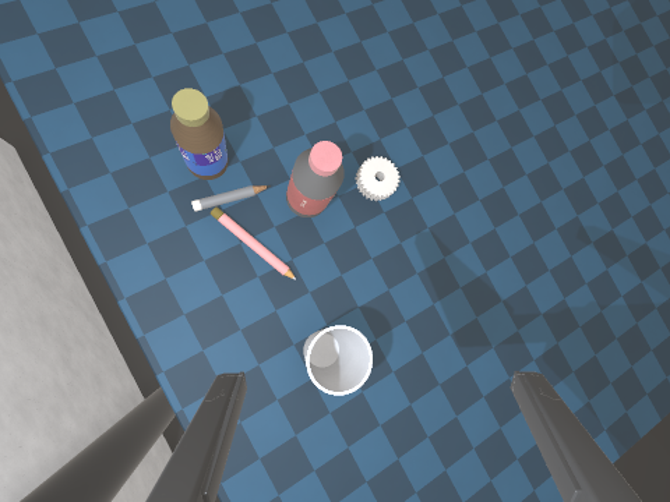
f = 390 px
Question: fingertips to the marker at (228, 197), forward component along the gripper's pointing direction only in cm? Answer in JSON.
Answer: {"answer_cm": 34.6}

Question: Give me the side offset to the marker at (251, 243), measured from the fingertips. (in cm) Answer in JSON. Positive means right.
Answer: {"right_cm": -12.2}

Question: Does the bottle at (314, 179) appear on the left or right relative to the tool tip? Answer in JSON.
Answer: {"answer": "left"}

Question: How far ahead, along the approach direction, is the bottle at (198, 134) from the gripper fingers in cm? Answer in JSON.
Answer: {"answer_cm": 28.4}

